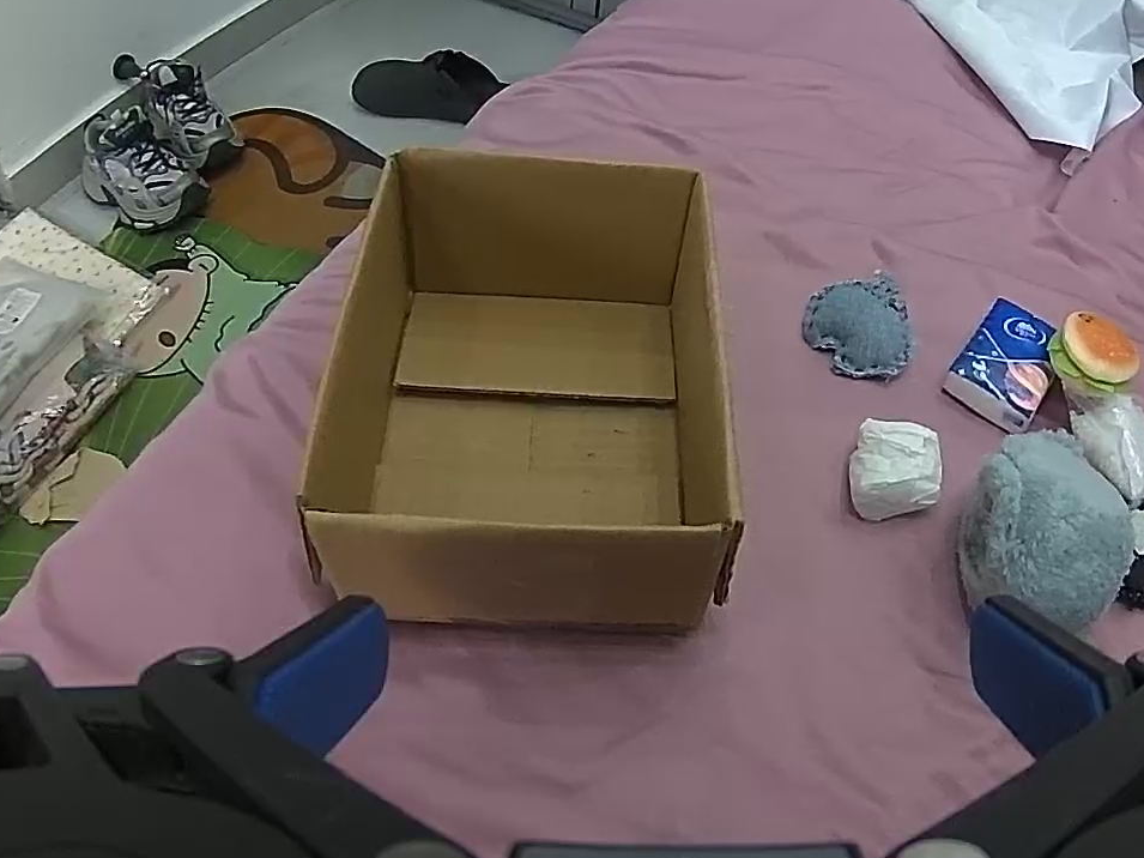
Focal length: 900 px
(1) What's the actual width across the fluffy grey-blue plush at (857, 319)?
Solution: roughly 5.7 cm
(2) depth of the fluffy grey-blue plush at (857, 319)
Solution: The fluffy grey-blue plush at (857, 319) sits about 48.1 cm away.
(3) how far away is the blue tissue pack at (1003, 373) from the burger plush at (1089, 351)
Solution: About 4.9 cm apart.
